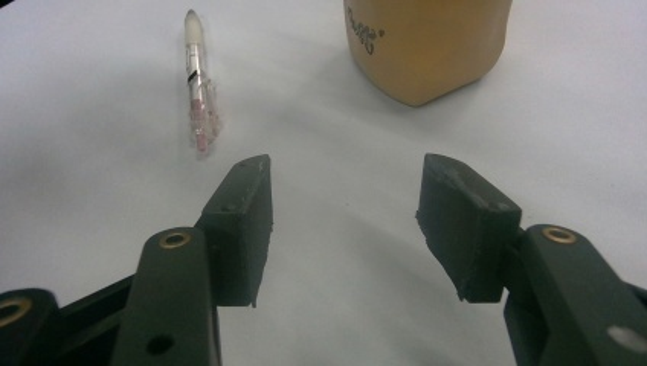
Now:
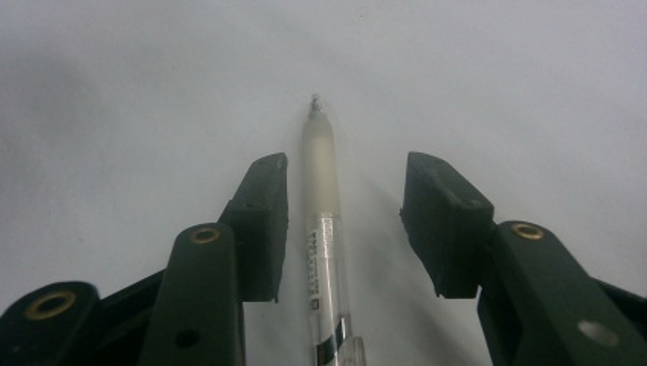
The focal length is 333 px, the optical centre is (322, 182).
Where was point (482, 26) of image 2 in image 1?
out of view
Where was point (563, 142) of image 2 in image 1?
out of view
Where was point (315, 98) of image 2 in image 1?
[191, 9]
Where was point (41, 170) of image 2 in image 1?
[62, 77]
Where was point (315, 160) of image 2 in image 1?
[189, 29]
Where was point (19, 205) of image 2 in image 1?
[54, 90]
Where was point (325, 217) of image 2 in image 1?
[193, 44]
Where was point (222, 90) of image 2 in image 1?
[147, 25]
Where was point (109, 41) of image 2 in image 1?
[85, 24]
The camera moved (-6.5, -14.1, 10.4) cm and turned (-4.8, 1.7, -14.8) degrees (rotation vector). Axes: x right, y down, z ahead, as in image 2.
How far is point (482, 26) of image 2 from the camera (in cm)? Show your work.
Same point in image 1: out of view, so can't triangulate
Estimated depth ≈ 16.4 cm
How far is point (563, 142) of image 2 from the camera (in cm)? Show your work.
Same point in image 1: out of view, so can't triangulate
Estimated depth ≈ 12.9 cm
